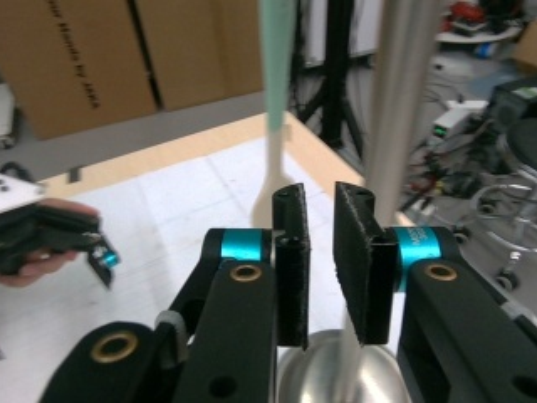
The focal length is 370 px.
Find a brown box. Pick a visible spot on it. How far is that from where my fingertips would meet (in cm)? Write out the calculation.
Where the fingertips would meet: pixel (311, 222), depth: about 11.2 cm
Brown box: pixel (61, 44), depth: about 168.2 cm
Ahead = object depth - fingertip depth = 168.2 - 11.2 = 157.0 cm
Right of the fingertips: about -103.6 cm
Down from the fingertips: about -73.3 cm
Straight-line distance = sqrt(ahead^2 + right^2 + down^2) = sqrt(157.0^2 + (-103.6)^2 + (-73.3)^2) = 201.9 cm
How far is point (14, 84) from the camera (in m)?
1.697
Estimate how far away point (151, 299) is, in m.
0.453
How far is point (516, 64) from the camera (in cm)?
240.9
